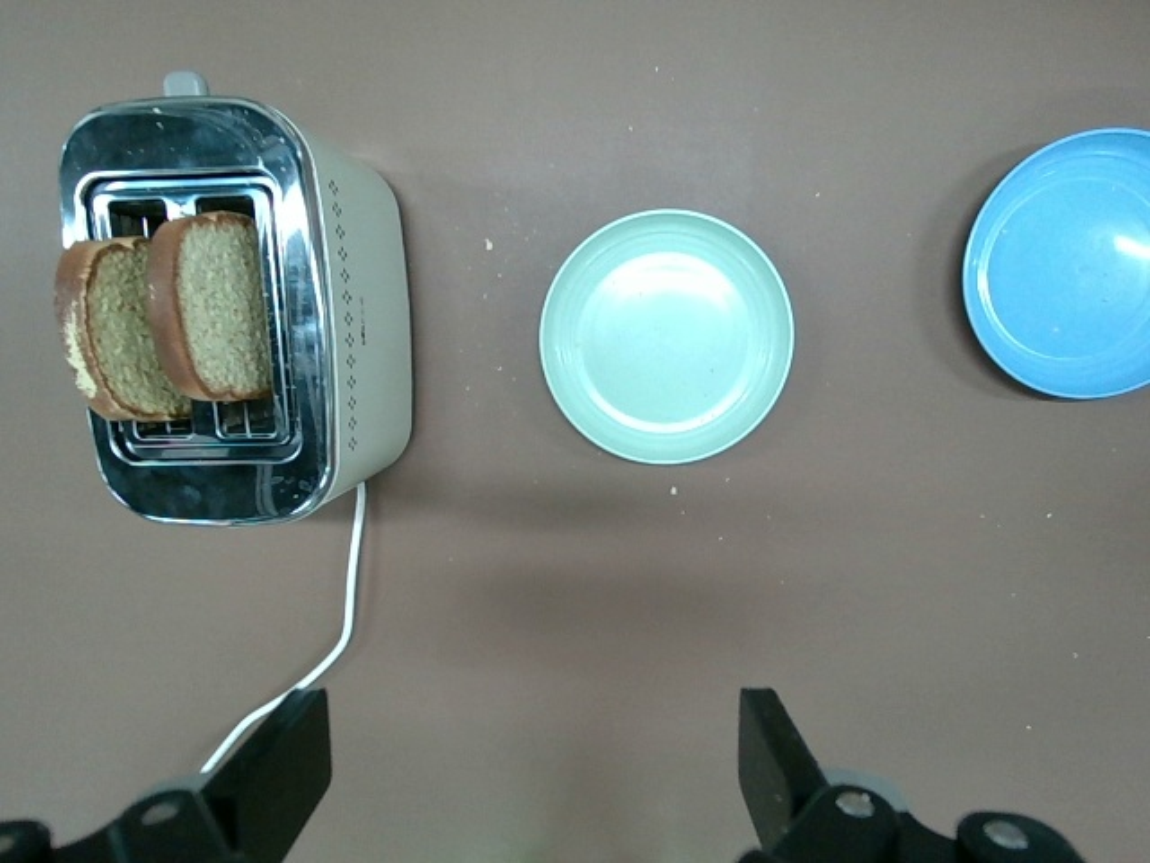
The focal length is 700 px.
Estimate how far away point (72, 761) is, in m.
0.666
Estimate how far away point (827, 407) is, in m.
0.572
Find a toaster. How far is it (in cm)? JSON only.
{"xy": [146, 162], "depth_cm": 39.0}
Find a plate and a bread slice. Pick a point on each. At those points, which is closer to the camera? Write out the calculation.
Plate: at (669, 324), depth ≈ 56.3 cm
Bread slice: at (101, 286), depth ≈ 37.1 cm
Compare the depths: 37.1 < 56.3
Closer to the camera: bread slice
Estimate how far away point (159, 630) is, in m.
0.638
